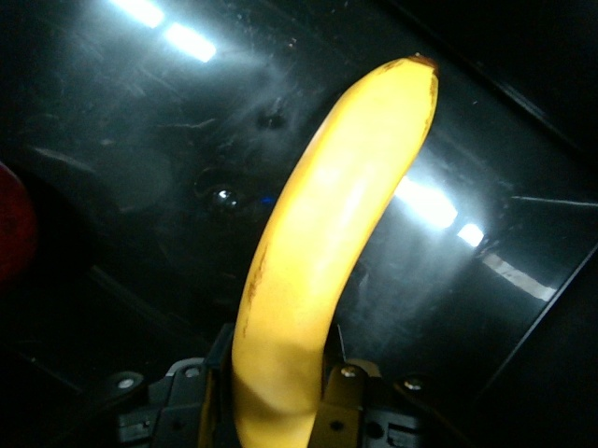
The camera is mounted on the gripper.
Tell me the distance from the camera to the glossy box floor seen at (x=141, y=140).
Approx. 5.9 inches
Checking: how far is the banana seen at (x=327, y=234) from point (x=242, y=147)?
Approx. 2.4 inches
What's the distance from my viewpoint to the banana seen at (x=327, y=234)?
Approx. 4.6 inches
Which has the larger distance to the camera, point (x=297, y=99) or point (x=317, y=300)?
Point (x=297, y=99)
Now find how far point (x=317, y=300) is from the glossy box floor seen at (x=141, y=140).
Approx. 3.9 inches
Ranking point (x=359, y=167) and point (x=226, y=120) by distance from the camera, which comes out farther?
Point (x=226, y=120)
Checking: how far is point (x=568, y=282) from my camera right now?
Approx. 6.3 inches
